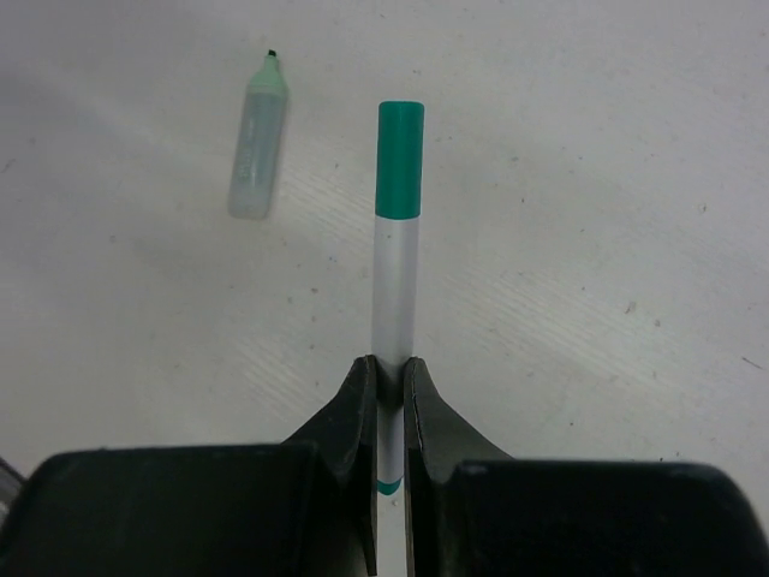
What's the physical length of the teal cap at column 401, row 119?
1.1 inches
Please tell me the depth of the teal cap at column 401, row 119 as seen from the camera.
4.6 inches
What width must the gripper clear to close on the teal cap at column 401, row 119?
0.4 inches
